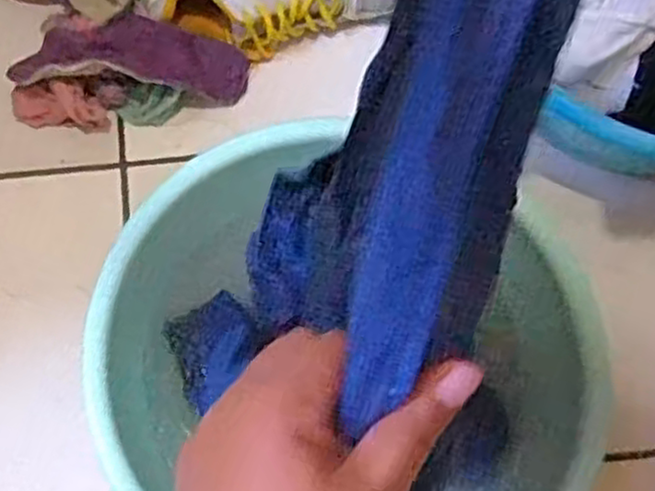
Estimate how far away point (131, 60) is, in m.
0.667
